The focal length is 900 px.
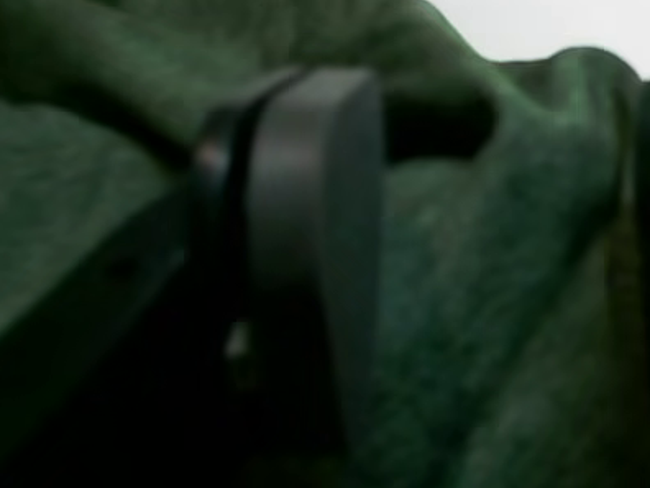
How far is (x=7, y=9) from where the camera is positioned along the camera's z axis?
0.622ft

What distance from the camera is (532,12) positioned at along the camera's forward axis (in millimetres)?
176

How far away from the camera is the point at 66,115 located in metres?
0.183

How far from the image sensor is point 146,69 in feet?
0.566

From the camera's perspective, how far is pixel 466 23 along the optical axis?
0.181 meters

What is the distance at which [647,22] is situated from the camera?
16.5 centimetres

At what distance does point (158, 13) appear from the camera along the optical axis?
183mm
